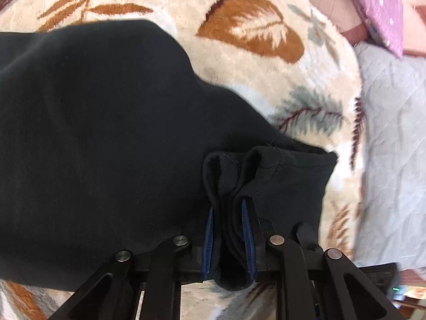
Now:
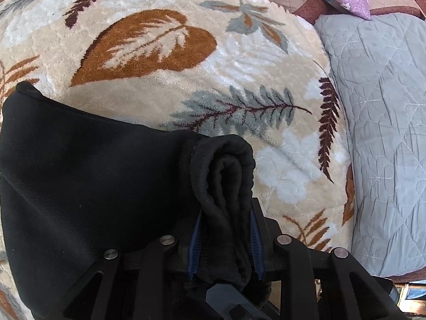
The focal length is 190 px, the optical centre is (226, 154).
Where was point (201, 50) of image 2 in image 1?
[296, 50]
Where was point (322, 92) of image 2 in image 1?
[356, 109]
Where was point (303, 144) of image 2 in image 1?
[344, 148]
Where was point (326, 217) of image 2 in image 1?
[349, 209]
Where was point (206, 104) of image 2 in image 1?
[304, 99]
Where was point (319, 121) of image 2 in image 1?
[353, 131]
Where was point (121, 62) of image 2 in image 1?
[247, 35]
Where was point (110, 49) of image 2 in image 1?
[235, 17]
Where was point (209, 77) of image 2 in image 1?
[303, 76]
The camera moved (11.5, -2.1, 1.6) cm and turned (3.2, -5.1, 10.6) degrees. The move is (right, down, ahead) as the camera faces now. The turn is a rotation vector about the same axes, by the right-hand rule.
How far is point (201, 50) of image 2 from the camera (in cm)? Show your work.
Same point in image 1: (296, 50)
Lens distortion: too large to triangulate
Depth ≈ 19.7 cm
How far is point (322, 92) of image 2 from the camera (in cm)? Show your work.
Same point in image 1: (356, 109)
Lens distortion: too large to triangulate
Depth ≈ 29.7 cm
